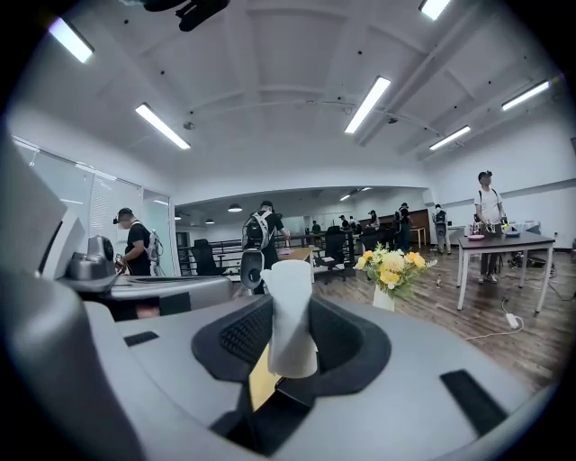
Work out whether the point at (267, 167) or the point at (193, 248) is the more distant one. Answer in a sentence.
Checking the point at (267, 167) against the point at (193, 248), the farther from the camera turns out to be the point at (267, 167).
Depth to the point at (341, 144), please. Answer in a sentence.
The point at (341, 144) appears at a camera distance of 10.8 feet.
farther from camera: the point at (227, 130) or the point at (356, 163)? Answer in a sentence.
Of the point at (227, 130) and the point at (356, 163), the camera is farther from the point at (356, 163).
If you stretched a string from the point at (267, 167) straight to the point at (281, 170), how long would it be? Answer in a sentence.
In the real scene, the point at (267, 167) and the point at (281, 170) are separated by 1.1 feet, point to point.
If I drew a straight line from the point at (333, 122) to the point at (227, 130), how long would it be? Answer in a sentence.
The real-world distance between the point at (333, 122) and the point at (227, 130) is approximately 8.3 feet.
